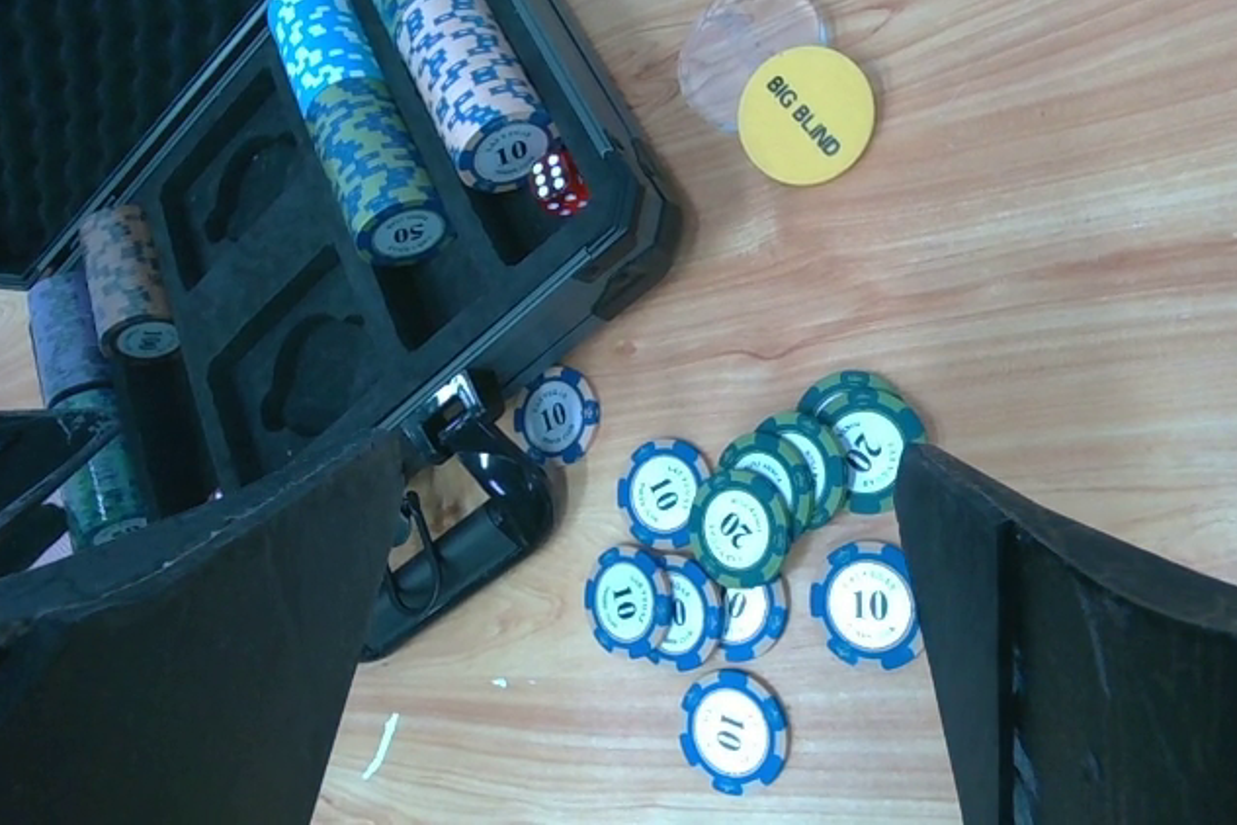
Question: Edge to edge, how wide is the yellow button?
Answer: 5 centimeters

